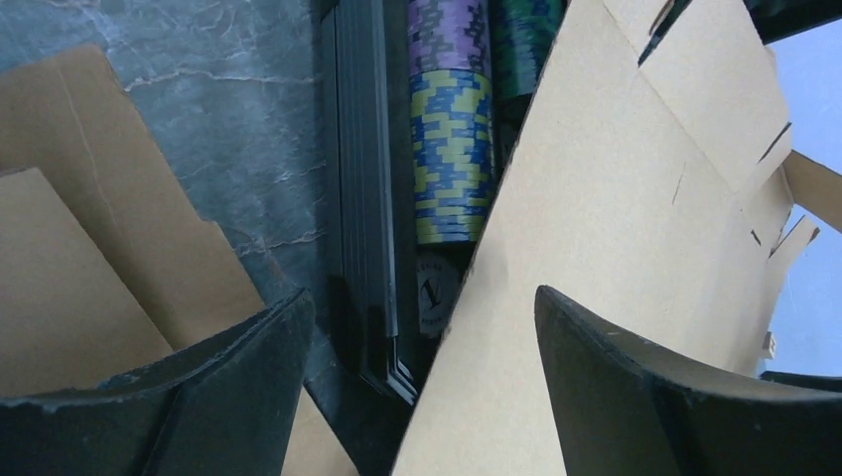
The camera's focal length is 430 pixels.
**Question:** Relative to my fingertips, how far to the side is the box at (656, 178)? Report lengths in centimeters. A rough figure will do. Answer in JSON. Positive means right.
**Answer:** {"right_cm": 12}

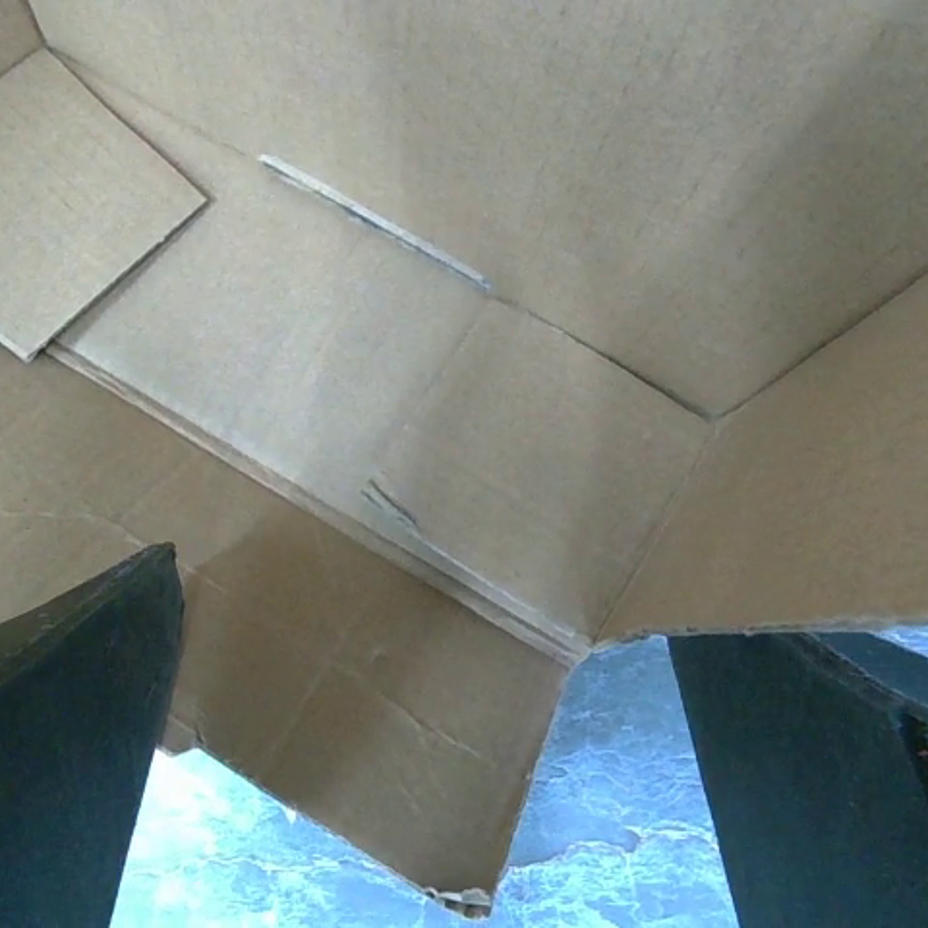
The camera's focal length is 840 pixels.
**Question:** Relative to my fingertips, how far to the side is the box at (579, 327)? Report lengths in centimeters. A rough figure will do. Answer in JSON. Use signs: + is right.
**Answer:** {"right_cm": 3}

